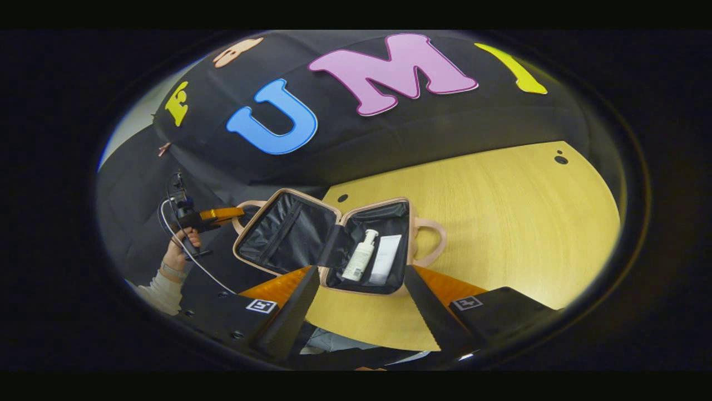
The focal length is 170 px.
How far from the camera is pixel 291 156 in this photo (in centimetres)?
56.3

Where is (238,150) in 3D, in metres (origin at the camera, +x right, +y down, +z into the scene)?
(-0.470, -0.286, 0.490)

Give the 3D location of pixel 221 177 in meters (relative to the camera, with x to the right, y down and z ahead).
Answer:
(-0.605, -0.186, 0.539)

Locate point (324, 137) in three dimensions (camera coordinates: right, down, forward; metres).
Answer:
(-0.104, -0.279, 0.481)

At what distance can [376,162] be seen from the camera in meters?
0.583

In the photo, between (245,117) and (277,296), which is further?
(245,117)

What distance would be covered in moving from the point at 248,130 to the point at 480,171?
2.560 feet

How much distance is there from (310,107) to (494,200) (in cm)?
58.0

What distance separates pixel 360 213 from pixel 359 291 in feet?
0.818

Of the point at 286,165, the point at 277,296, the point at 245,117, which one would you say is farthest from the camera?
the point at 286,165

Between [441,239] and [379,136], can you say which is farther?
[379,136]

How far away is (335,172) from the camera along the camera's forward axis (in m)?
0.655

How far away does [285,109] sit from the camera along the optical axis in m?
0.363

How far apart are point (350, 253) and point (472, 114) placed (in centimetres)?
58.5

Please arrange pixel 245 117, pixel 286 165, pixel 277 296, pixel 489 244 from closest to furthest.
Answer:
pixel 277 296 < pixel 489 244 < pixel 245 117 < pixel 286 165

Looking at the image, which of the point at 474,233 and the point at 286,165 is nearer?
the point at 474,233

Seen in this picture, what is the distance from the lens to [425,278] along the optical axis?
11.2 cm

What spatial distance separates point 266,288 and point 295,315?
3.4cm

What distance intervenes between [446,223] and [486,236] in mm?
117

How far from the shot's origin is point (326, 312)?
1.221ft

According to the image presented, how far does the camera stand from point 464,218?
350mm

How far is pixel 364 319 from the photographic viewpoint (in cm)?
31.3

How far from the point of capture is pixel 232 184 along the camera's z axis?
1.896 ft
